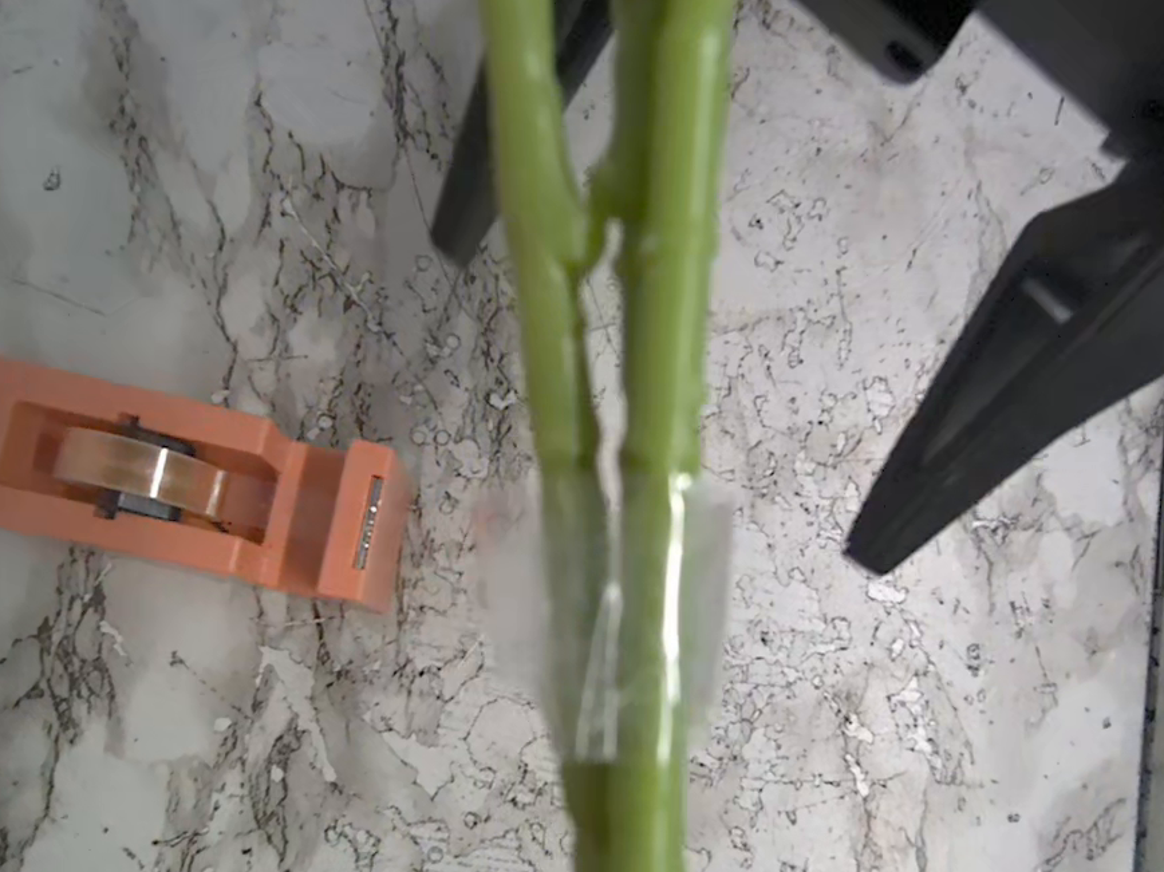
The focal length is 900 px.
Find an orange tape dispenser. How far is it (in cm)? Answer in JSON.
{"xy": [114, 468], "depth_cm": 23.6}
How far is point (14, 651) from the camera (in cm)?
28.8
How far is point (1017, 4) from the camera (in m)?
0.12
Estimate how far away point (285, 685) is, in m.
0.30
